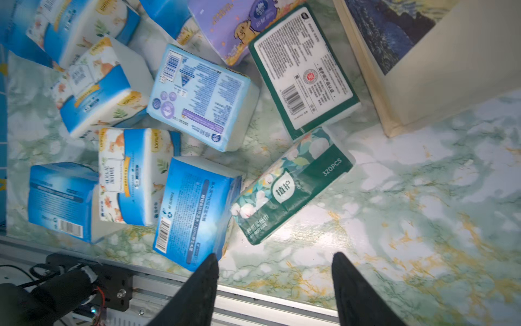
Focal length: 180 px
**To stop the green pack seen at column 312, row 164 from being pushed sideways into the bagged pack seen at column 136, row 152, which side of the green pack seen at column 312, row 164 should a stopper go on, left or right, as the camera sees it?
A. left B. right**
A

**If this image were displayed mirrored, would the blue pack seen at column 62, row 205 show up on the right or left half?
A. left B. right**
B

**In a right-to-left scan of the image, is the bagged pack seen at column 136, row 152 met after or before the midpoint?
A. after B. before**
A

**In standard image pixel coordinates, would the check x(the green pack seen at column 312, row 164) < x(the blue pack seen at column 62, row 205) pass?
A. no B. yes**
A

